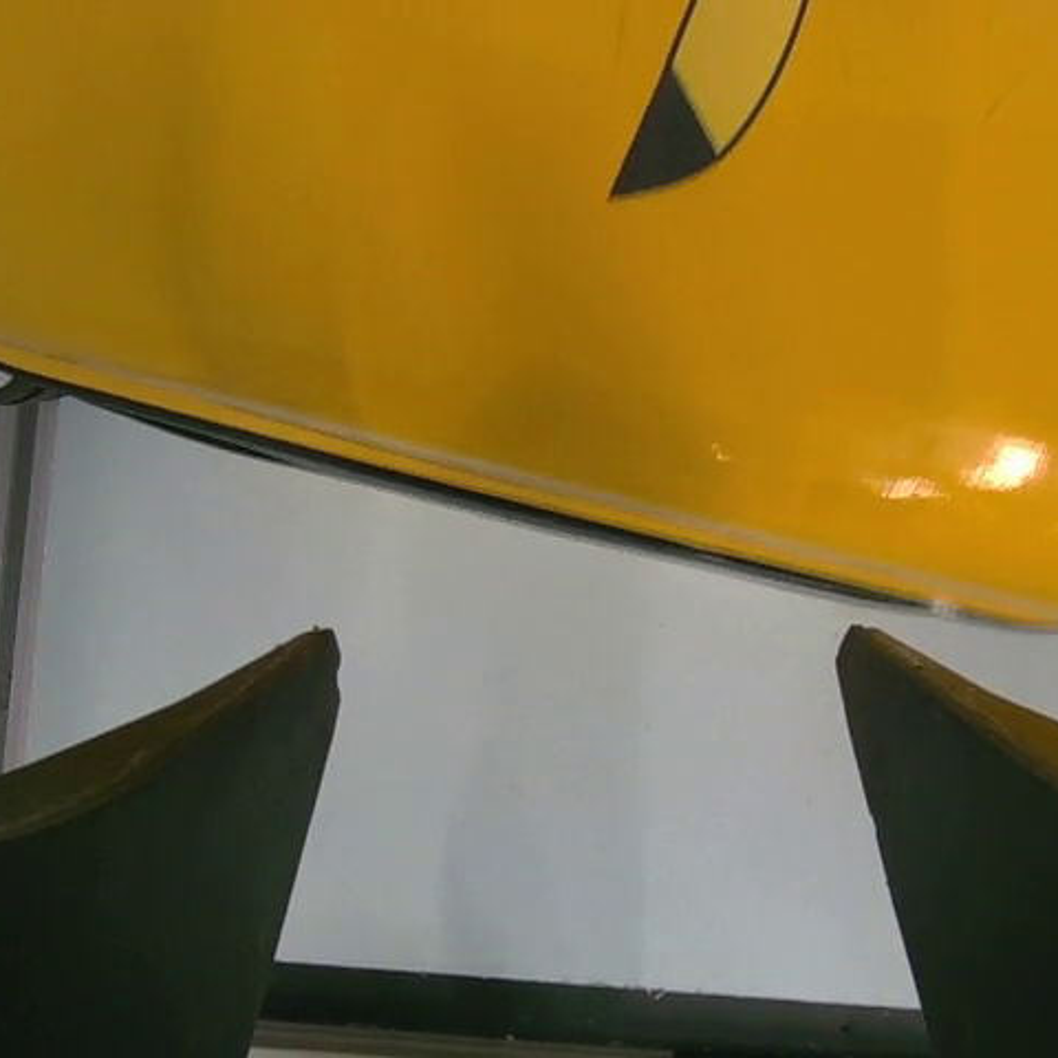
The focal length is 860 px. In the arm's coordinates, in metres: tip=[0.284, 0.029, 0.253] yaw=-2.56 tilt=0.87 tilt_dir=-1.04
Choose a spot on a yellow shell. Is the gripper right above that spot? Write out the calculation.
Yellow shell: pixel (547, 245)
Going straight down, the gripper lands at: (570, 570)
Gap right in the picture ≈ -0.007 m
Gap up in the picture ≈ 0.072 m
Picture right, in the arm's axes = (cos(yaw), sin(yaw)) = (cos(-2.56), sin(-2.56)) = (-0.836, -0.549)
Picture up, in the arm's axes = (-sin(yaw), cos(yaw)) = (0.549, -0.836)
Move = gap right × picture right + gap up × picture up = -0.007 × (-0.836, -0.549) + 0.072 × (0.549, -0.836) = (0.045, -0.056) m
Target = tip + move = (0.284, 0.029) + (0.045, -0.056) = (0.329, -0.027) m
Length of the move = √(0.045² + (-0.056)²) = 0.072 m
Lined up (within 0.02 m)? 0.072 ≥ 0.02, so no
